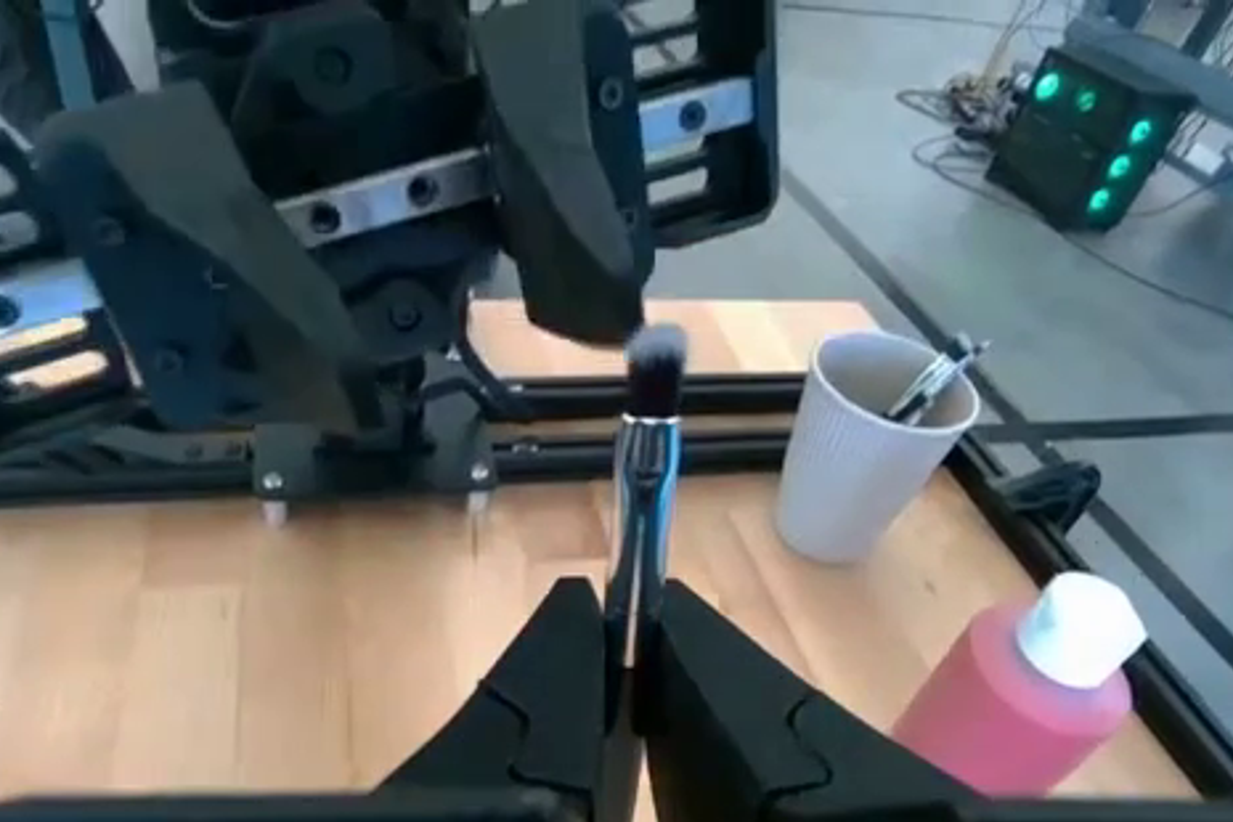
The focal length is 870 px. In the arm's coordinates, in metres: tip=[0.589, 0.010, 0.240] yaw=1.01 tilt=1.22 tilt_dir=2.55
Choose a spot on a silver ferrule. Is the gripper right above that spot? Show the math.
Silver ferrule: at (627, 574)
Going straight down, the gripper lands at: (628, 618)
Error right in the picture ~ -0.003 m
Error up in the picture ~ -0.008 m (as if seen from straight overhead; perspective puts the point's pixel above the landing spot)
Picture right, in the arm's axes = (cos(yaw), sin(yaw)) = (cos(1.01), sin(1.01)) = (0.532, 0.847)
Picture up, in the arm's axes = (-sin(yaw), cos(yaw)) = (-0.847, 0.532)
Move = error right * picture right + error up * picture up = -0.003 * (0.532, 0.847) + (-0.008) * (-0.847, 0.532) = (0.005, -0.007) m
Target = tip + move = (0.589, 0.010) + (0.005, -0.007) = (0.594, 0.003) m
Distance to move = sqrt(0.005**2 + (-0.007)**2) = 0.009 m
Lined up (within 0.02 m)? 0.009 < 0.02, so yes
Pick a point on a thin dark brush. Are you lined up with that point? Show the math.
Thin dark brush: at (640, 454)
Going straight down, the gripper lands at: (628, 618)
Error right in the picture ~ -0.004 m
Error up in the picture ~ -0.004 m
Picture right, in the arm's axes = (cos(yaw), sin(yaw)) = (cos(1.01), sin(1.01)) = (0.532, 0.847)
Picture up, in the arm's axes = (-sin(yaw), cos(yaw)) = (-0.847, 0.532)
Move = error right * picture right + error up * picture up = -0.004 * (0.532, 0.847) + (-0.004) * (-0.847, 0.532) = (0.001, -0.006) m
Target = tip + move = (0.589, 0.010) + (0.001, -0.006) = (0.590, 0.004) m
Distance to move = sqrt(0.001**2 + (-0.006)**2) = 0.006 m
Lined up (within 0.02 m)? 0.006 < 0.02, so yes
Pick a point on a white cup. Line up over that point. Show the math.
White cup: at (865, 444)
Going straight down, the gripper lands at: (628, 618)
Error right in the picture ~ 0.159 m
Error up in the picture ~ 0.252 m
Picture right, in the arm's axes = (cos(yaw), sin(yaw)) = (cos(1.01), sin(1.01)) = (0.532, 0.847)
Picture up, in the arm's axes = (-sin(yaw), cos(yaw)) = (-0.847, 0.532)
Move = error right * picture right + error up * picture up = 0.159 * (0.532, 0.847) + 0.252 * (-0.847, 0.532) = (-0.129, 0.269) m
Target = tip + move = (0.589, 0.010) + (-0.129, 0.269) = (0.460, 0.279) m
Distance to move = sqrt((-0.129)**2 + 0.269**2) = 0.298 m
Lined up to begin with (within 0.02 m)? 0.298 >= 0.02, so no
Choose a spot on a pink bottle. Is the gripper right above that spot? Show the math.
Pink bottle: at (1027, 696)
Going straight down, the gripper lands at: (628, 618)
Error right in the picture ~ 0.146 m
Error up in the picture ~ 0.080 m (as if seen from straight overhead; perspective puts the point's pixel below the landing spot)
Picture right, in the arm's axes = (cos(yaw), sin(yaw)) = (cos(1.01), sin(1.01)) = (0.532, 0.847)
Picture up, in the arm's axes = (-sin(yaw), cos(yaw)) = (-0.847, 0.532)
Move = error right * picture right + error up * picture up = 0.146 * (0.532, 0.847) + 0.080 * (-0.847, 0.532) = (0.010, 0.166) m
Target = tip + move = (0.589, 0.010) + (0.010, 0.166) = (0.599, 0.176) m
Distance to move = sqrt(0.010**2 + 0.166**2) = 0.166 m
Lined up (within 0.02 m)? 0.166 >= 0.02, so no
